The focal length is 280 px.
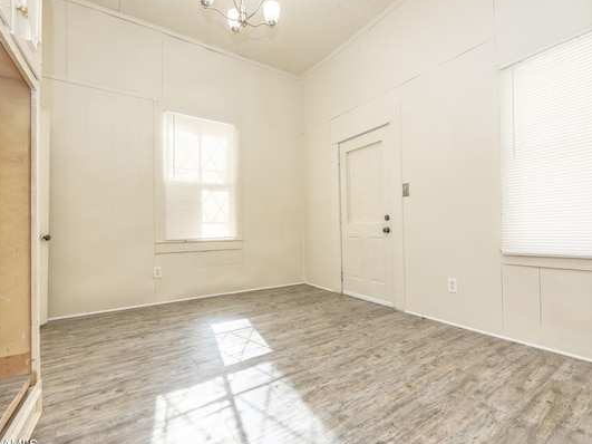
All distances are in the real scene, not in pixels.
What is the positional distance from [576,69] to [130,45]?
407 cm

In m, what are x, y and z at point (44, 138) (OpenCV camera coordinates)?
(-2.32, -0.76, 2.60)

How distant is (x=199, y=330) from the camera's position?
95.5 inches

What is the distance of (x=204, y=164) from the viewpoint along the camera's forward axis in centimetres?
358

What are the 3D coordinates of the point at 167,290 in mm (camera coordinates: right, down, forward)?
(-1519, 820, 3307)

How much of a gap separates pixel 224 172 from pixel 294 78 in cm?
195

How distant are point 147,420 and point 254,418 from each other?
1.64 ft

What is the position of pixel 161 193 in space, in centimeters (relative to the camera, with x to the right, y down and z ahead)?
(-157, -32, 328)

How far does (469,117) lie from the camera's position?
2.40 meters

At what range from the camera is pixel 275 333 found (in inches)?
93.0

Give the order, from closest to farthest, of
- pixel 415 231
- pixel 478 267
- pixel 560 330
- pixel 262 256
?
pixel 560 330 < pixel 478 267 < pixel 415 231 < pixel 262 256

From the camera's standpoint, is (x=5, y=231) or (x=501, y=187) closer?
(x=5, y=231)

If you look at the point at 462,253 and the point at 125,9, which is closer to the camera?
the point at 462,253

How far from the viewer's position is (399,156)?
2.94 meters

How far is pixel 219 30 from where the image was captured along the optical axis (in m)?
3.45

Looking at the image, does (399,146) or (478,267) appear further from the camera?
(399,146)

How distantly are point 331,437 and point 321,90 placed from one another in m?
4.02

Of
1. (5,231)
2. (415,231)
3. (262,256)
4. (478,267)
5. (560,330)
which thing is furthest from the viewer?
(262,256)

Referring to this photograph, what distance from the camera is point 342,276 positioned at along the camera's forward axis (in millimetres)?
3719

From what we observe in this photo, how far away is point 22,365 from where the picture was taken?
126 cm

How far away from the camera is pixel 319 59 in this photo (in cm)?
403

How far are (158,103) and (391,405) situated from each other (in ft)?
12.0

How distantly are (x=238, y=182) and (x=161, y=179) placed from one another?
3.10 ft
